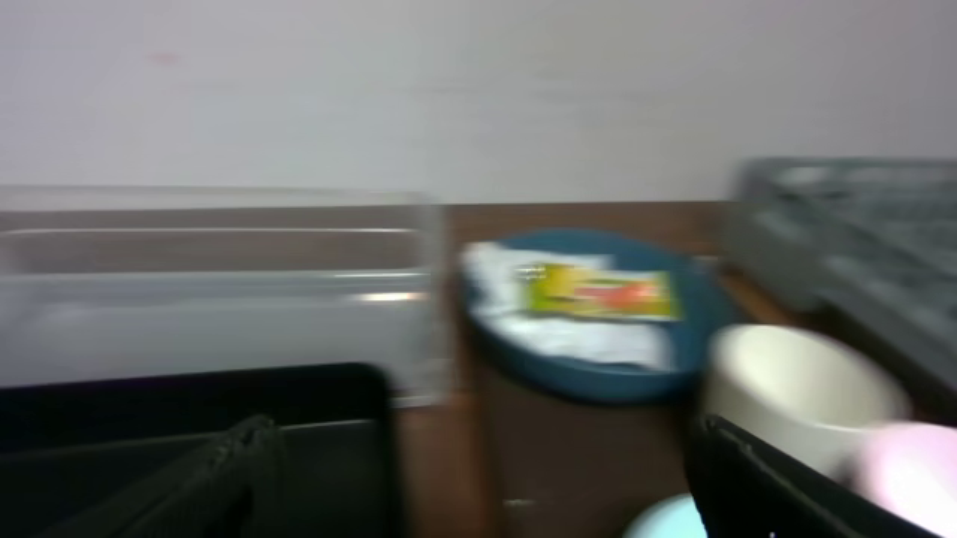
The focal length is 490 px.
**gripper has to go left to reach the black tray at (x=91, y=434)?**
Yep

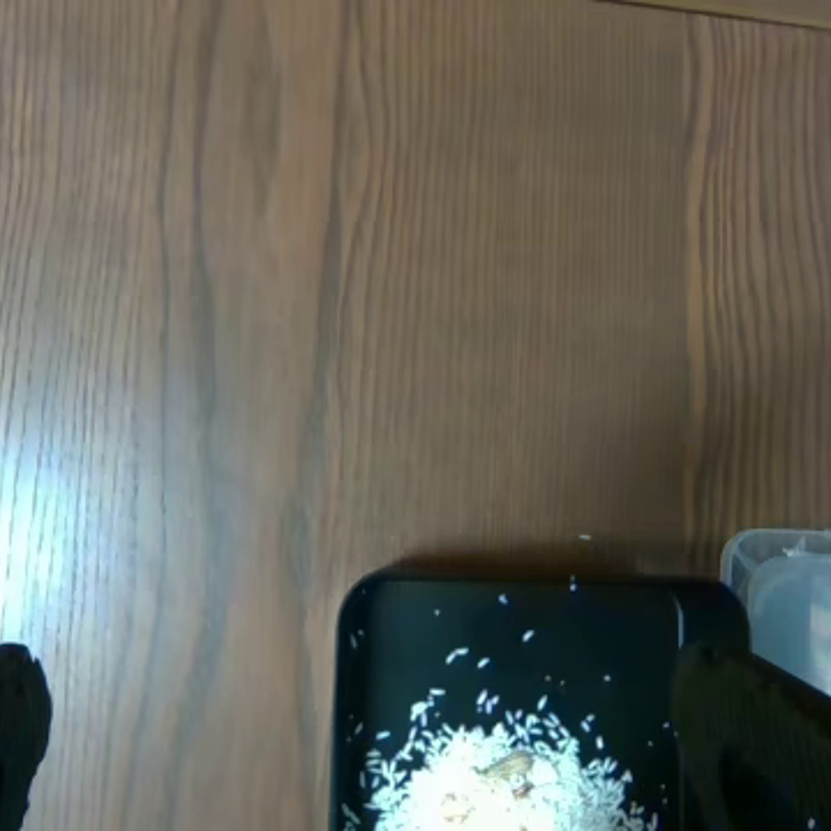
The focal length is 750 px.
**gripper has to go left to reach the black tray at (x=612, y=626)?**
Nope

